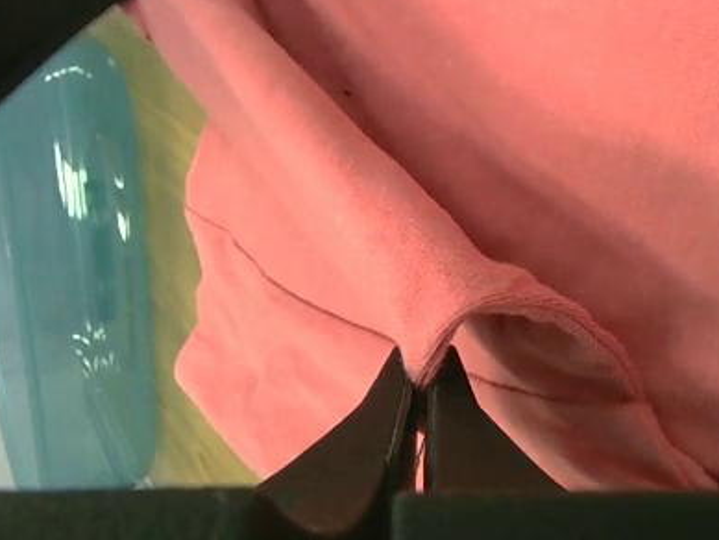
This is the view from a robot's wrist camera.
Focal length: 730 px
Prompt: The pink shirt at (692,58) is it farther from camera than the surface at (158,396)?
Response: no

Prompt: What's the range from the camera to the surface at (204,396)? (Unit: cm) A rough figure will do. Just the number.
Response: 35

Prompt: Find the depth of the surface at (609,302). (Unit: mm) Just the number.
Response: 142

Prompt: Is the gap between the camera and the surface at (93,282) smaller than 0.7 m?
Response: yes

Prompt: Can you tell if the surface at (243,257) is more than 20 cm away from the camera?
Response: yes

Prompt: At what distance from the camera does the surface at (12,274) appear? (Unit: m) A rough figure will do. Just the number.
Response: 0.62

